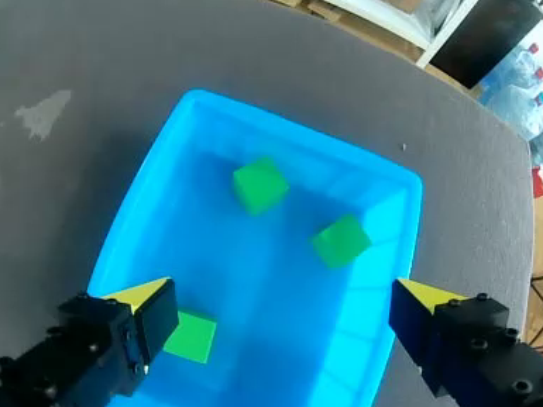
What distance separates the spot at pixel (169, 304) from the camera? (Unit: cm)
About 10.3 centimeters
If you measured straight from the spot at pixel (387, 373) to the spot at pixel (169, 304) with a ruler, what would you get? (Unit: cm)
About 20.0 centimeters
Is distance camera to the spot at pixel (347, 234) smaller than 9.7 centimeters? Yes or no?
No
